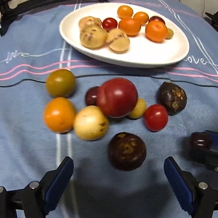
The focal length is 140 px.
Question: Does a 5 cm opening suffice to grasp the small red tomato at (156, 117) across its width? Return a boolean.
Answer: true

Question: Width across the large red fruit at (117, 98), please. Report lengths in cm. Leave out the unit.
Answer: 4.0

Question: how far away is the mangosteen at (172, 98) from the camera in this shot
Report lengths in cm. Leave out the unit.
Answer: 16.0

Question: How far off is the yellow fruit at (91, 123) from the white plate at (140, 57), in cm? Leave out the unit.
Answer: 14.8

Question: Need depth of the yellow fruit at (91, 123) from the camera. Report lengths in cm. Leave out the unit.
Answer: 12.6

